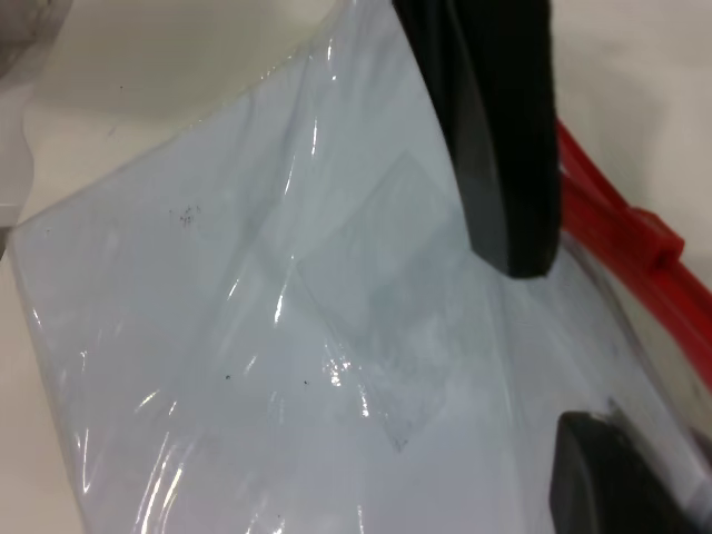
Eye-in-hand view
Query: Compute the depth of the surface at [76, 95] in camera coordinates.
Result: 38.5 cm
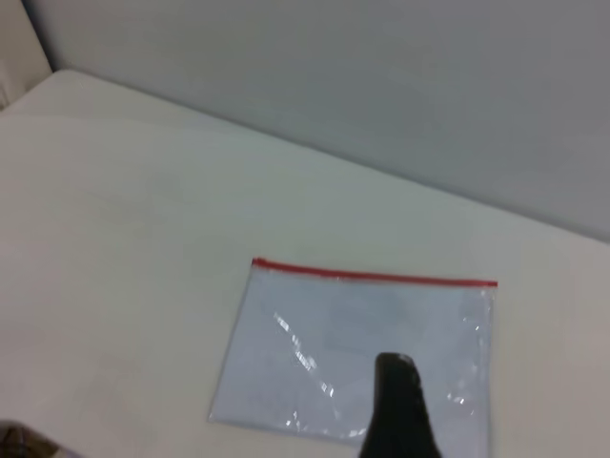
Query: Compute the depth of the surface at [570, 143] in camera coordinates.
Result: 74.1 cm
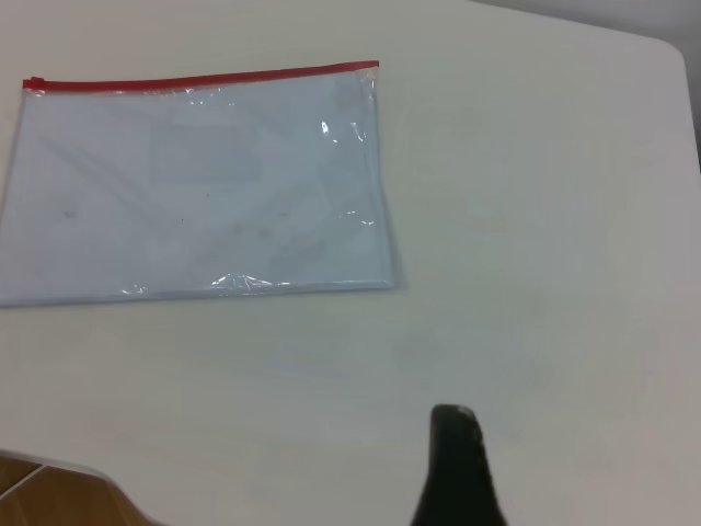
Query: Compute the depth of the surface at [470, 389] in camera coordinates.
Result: 49.3 cm
